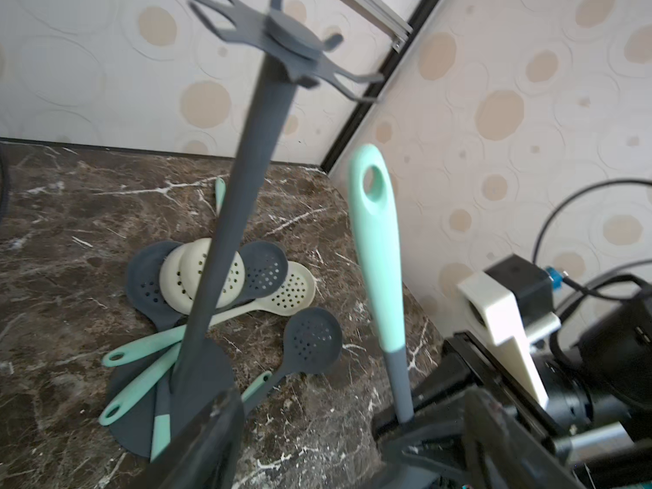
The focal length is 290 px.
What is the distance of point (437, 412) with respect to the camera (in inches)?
7.38

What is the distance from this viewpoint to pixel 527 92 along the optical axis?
597 millimetres

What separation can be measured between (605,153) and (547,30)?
26.8cm

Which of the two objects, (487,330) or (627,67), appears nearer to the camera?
(487,330)

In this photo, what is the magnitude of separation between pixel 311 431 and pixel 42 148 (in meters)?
0.589

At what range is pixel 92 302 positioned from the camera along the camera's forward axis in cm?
40.1

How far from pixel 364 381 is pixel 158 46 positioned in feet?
2.170

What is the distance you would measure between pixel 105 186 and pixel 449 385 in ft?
1.895

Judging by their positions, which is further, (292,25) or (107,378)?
(107,378)

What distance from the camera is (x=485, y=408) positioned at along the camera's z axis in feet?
0.257

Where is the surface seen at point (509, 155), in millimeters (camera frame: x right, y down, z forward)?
(430, -195, 637)

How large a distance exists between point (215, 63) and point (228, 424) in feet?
2.157

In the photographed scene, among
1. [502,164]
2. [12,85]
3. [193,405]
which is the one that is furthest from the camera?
[502,164]

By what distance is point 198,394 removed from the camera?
0.395 metres

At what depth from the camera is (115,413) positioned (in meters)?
0.323

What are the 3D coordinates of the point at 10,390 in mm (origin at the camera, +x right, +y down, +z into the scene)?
(-311, 135, 320)

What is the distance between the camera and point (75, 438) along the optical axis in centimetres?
32.0

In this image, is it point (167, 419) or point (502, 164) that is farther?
point (502, 164)

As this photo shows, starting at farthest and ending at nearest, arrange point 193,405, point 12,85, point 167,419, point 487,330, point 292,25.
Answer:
point 12,85
point 193,405
point 167,419
point 487,330
point 292,25

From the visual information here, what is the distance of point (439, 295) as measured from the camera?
2.635 feet

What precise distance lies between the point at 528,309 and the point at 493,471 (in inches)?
4.48

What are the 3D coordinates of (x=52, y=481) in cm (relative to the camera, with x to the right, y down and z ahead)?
(-25.2, 20.5, 29.6)

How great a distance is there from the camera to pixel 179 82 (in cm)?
58.0
